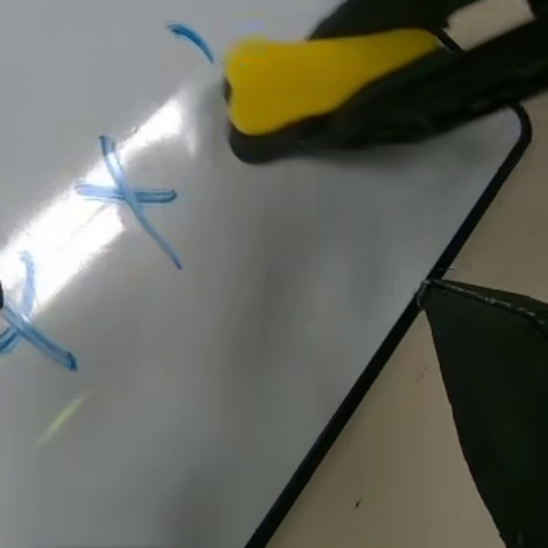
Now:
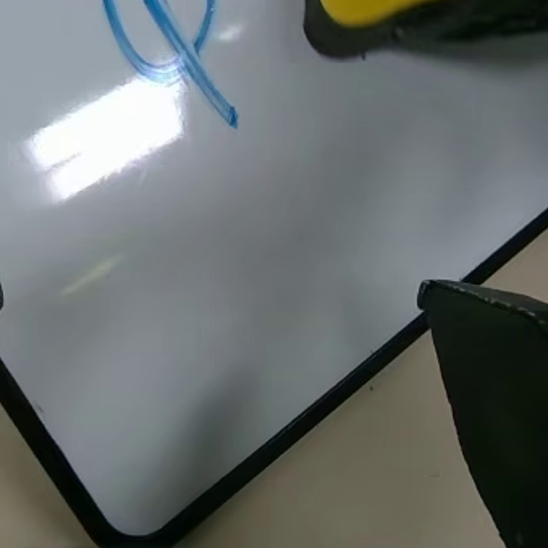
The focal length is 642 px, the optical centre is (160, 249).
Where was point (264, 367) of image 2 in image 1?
out of view
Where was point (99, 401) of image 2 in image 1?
out of view
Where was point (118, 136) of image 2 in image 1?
out of view
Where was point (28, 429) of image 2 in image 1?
out of view
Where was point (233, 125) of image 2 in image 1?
[75, 362]
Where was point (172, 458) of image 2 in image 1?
out of view
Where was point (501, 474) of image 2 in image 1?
on the gripper
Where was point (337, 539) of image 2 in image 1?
out of view
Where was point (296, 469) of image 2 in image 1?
out of view
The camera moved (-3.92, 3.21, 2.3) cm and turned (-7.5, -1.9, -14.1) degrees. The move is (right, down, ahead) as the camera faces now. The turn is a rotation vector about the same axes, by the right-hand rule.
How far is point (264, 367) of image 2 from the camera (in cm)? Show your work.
Same point in image 1: out of view, so can't triangulate
Depth by eye ≈ 15.0 cm
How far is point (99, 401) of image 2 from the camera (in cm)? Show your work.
Same point in image 1: out of view, so can't triangulate
Depth by eye ≈ 13.9 cm
